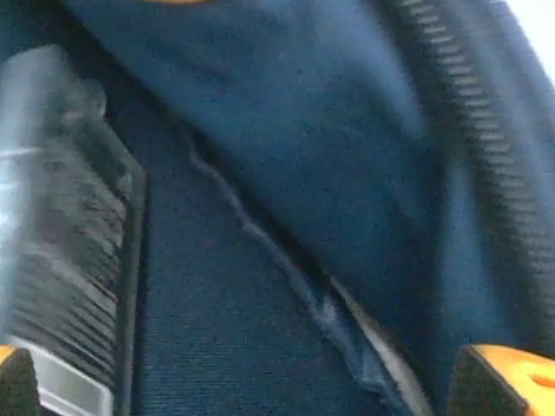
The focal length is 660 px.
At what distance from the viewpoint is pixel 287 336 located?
0.203 metres

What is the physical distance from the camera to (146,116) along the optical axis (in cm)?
19.1

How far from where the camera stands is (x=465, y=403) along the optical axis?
0.092m

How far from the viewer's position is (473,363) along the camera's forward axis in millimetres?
89

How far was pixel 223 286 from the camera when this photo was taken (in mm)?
194

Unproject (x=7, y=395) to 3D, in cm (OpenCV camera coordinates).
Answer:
(-3.4, 2.4, 8.4)

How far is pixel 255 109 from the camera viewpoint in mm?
127

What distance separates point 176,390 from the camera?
0.176 metres

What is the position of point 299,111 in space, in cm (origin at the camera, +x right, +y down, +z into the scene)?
(0.4, -1.7, 11.8)

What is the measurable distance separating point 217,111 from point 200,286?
2.70 inches

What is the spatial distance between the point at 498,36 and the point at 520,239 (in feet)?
0.087

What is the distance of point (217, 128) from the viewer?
14.2cm

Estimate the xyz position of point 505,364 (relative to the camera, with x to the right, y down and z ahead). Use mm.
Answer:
(29, 20, 87)

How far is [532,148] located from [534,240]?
0.012 meters

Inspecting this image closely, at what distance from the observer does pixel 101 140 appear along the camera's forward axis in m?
0.174
